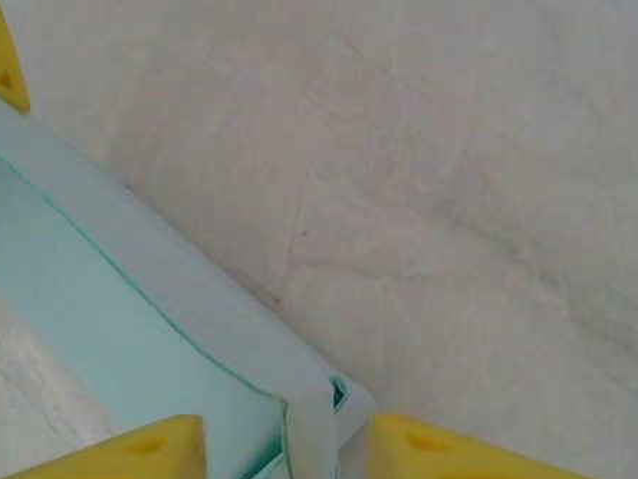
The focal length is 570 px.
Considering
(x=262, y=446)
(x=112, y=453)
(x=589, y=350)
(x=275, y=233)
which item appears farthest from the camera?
(x=275, y=233)

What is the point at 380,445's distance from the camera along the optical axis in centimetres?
8.1

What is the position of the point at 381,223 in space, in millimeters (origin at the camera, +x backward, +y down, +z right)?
(-244, -7, 26)

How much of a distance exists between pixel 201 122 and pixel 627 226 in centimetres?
18.8

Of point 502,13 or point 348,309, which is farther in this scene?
point 502,13

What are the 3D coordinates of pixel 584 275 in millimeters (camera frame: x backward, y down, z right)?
(-229, 14, 104)

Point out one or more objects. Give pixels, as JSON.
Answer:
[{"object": "box", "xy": [111, 274]}]

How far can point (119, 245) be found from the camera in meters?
0.128

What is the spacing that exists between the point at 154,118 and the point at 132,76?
0.091ft

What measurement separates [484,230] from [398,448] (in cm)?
17.2

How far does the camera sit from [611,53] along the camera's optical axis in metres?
0.249

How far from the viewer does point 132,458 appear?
75 millimetres

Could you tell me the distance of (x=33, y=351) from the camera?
0.821 feet

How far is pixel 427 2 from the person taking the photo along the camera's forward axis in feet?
0.874

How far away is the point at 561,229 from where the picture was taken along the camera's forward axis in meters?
0.234

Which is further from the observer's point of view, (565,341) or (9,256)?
(565,341)

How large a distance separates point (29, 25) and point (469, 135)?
0.239m

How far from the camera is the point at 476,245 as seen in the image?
0.237m
